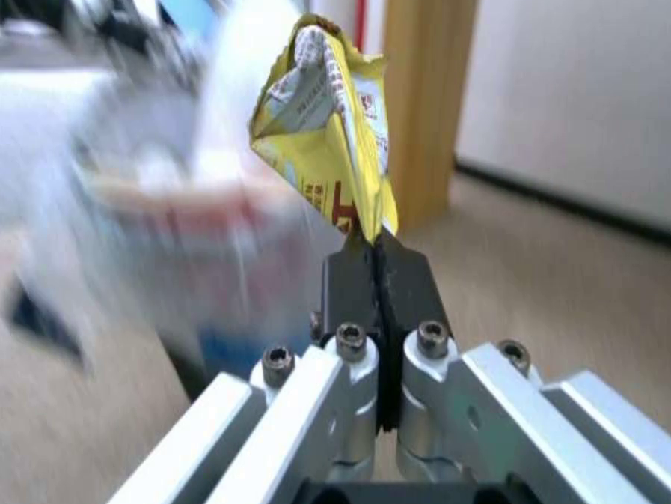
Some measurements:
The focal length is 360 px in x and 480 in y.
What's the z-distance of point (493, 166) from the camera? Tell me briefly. It's 129.6 cm away.
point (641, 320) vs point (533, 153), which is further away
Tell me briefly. Point (533, 153), by depth.
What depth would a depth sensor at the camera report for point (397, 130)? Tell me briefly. I'd say 83.5 cm.
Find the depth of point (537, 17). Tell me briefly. I'd estimate 111.5 cm.
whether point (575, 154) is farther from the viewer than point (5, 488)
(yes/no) Yes.
